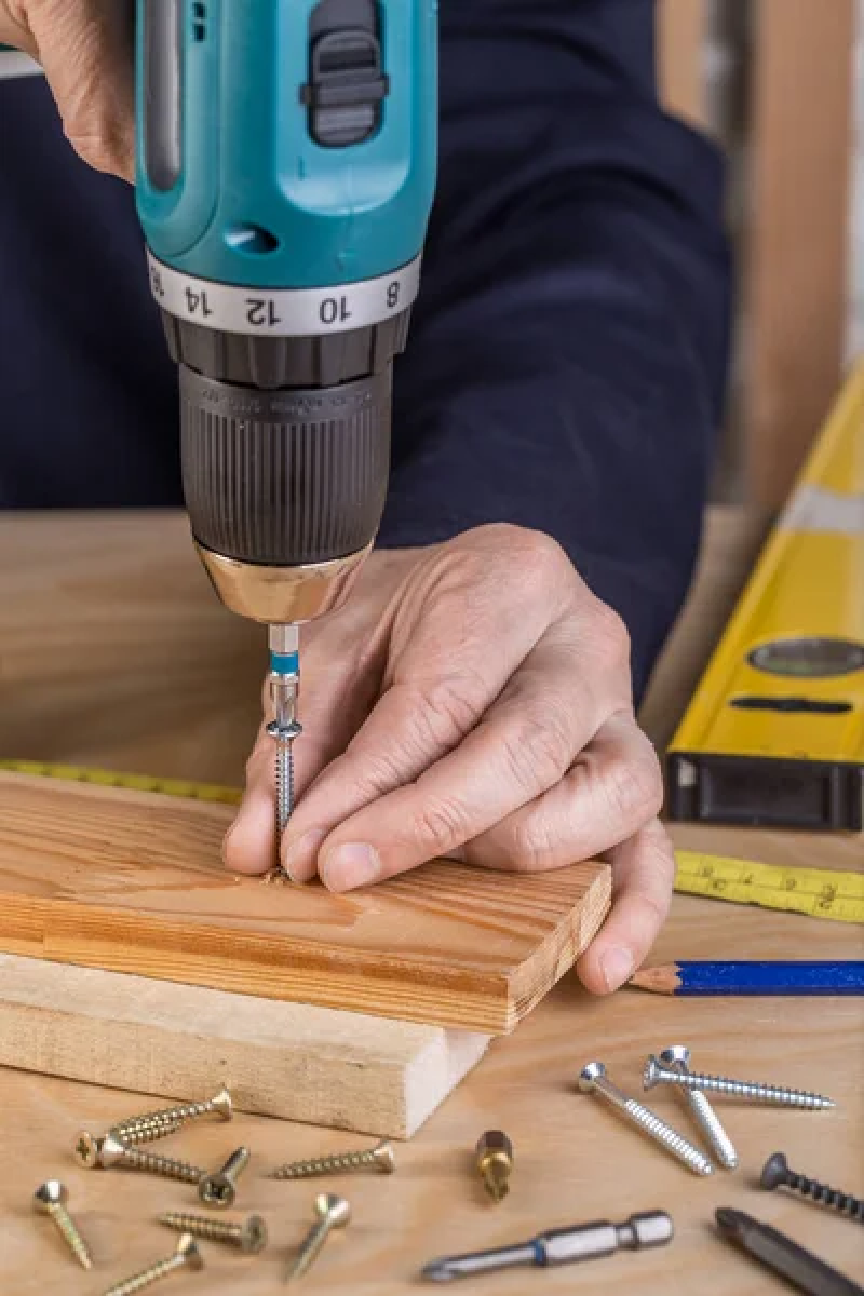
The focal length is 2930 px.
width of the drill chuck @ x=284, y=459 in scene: 0.040m
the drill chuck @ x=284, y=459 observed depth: 0.561m
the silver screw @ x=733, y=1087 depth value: 0.594m
